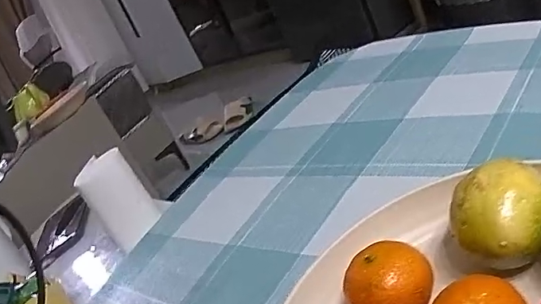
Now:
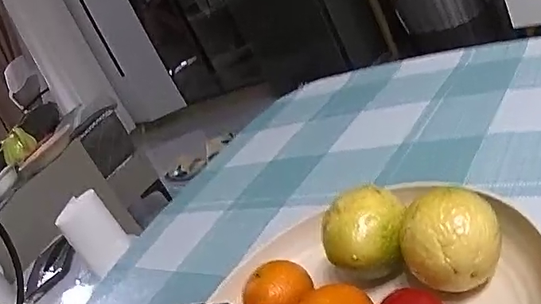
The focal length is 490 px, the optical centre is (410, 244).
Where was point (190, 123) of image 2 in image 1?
[206, 86]
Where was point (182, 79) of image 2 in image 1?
[200, 41]
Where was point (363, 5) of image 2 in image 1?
out of view
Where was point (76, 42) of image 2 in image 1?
[92, 2]
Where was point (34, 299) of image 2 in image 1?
[44, 266]
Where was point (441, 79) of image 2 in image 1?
[523, 49]
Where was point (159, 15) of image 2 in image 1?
out of view
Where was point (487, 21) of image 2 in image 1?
out of view
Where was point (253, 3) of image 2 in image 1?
out of view
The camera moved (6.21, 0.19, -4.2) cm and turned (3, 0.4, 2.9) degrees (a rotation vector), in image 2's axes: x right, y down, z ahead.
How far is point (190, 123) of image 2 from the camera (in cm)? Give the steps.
In image 1: (206, 86)
Lens distortion: too large to triangulate
Depth ≈ 259.4 cm
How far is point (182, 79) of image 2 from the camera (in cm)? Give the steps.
In image 1: (200, 41)
Lens distortion: too large to triangulate
Depth ≈ 260.7 cm
